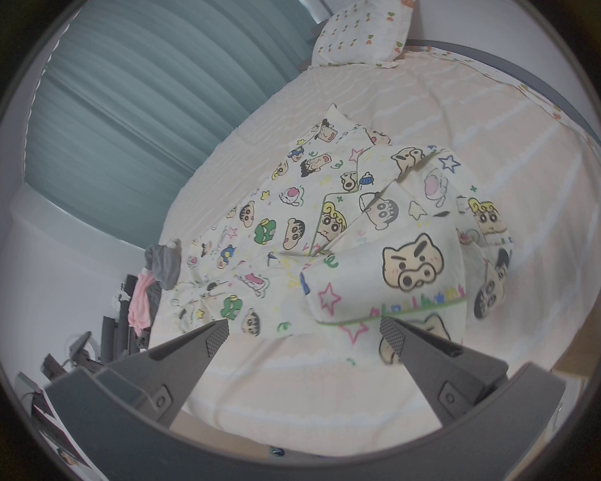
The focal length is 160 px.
the surface at (347, 381) distance from viewpoint: 132 millimetres
the surface at (307, 383) depth estimate: 151 millimetres
the surface at (399, 285) z distance from camera: 117 millimetres
camera range to the surface at (269, 247): 266 millimetres
farther of the surface at (269, 180) and the surface at (375, 275): the surface at (269, 180)
depth to the surface at (444, 273): 95 millimetres
